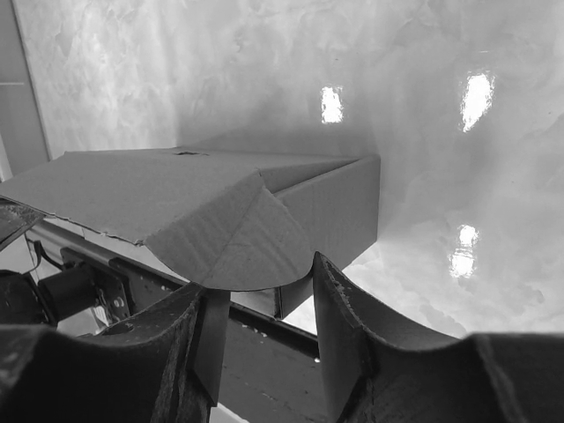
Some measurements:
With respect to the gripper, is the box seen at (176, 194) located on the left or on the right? left
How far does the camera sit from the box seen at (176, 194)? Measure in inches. approximately 4.7 inches
